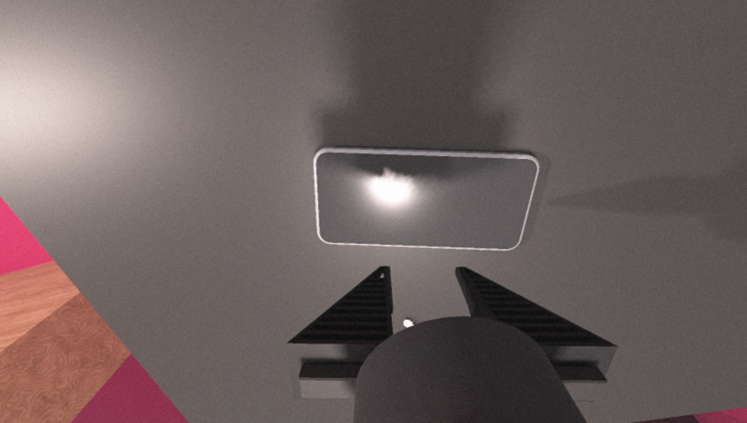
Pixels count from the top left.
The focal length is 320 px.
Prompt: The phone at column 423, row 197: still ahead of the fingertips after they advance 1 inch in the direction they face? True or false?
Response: true

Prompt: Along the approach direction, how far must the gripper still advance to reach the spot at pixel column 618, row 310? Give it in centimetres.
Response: around 7.7 centimetres

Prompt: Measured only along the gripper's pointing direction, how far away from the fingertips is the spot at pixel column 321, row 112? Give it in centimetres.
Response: around 7.8 centimetres

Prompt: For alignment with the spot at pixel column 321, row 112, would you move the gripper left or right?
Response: left

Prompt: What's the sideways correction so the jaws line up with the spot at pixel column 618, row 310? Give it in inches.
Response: 7.2 inches to the right

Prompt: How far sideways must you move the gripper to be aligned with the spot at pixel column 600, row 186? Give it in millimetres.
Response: 134 millimetres to the right

